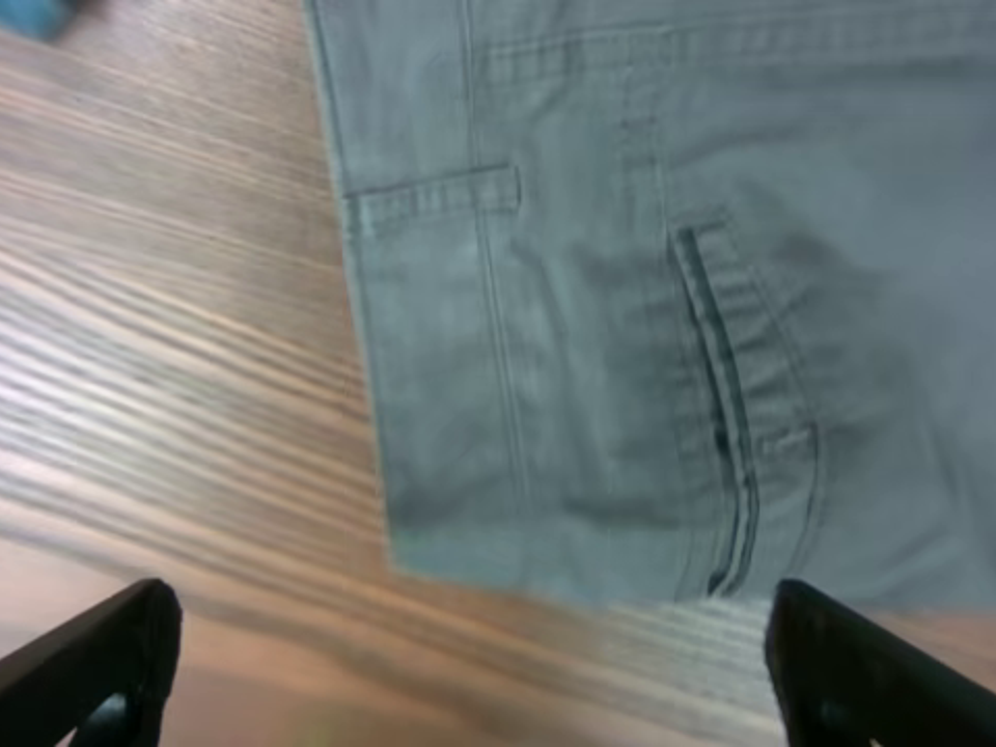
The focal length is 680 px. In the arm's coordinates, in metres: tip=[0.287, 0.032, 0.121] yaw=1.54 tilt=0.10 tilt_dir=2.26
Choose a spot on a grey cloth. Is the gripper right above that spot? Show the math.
Grey cloth: pixel (739, 225)
Going straight down, the gripper lands at: (444, 316)
Offset right in the image ~ 0.099 m
Offset up in the image ~ 0.029 m
Image right, in the arm's axes = (cos(yaw), sin(yaw)) = (cos(1.54), sin(1.54)) = (0.031, 1.000)
Image up, in the arm's axes = (-sin(yaw), cos(yaw)) = (-1.000, 0.031)
Move = offset right * image right + offset up * image up = 0.099 * (0.031, 1.000) + 0.029 * (-1.000, 0.031) = (-0.026, 0.100) m
Goal = tip + move = (0.287, 0.032) + (-0.026, 0.100) = (0.261, 0.132) m
Length of the move = sqrt((-0.026)**2 + 0.100**2) = 0.103 m
Lined up (within 0.02 m)? 0.103 >= 0.02, so no
